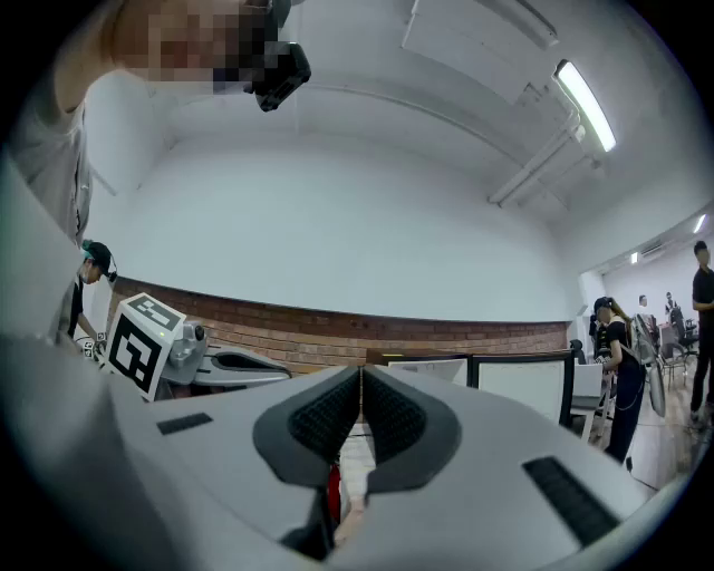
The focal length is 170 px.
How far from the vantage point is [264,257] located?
0.900m

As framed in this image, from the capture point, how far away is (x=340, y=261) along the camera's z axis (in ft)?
3.210

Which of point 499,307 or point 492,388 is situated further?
point 499,307

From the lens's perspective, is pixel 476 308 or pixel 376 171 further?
pixel 376 171

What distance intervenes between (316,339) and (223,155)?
176.4 cm

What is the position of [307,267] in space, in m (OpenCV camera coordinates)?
(-0.292, -0.102, 0.932)

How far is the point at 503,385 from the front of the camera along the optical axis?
0.467 metres

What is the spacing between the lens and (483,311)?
3.520ft

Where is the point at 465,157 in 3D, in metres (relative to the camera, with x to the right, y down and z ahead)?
(1.168, -1.390, 1.395)

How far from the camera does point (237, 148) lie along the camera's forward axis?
1.077 metres

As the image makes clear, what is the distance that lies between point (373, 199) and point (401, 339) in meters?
1.006

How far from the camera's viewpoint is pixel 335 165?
1.193 m

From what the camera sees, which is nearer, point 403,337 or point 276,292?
point 276,292

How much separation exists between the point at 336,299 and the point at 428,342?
0.688 m

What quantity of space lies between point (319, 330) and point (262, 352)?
366mm

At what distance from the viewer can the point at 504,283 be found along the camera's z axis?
1.202 metres

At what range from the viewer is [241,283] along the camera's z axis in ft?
2.735
